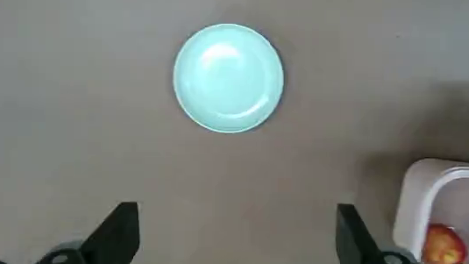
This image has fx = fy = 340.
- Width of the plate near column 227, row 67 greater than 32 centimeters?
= no
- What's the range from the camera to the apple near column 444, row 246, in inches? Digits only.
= 23.7
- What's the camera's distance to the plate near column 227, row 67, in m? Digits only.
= 0.639
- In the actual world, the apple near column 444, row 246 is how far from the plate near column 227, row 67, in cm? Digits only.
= 50.7
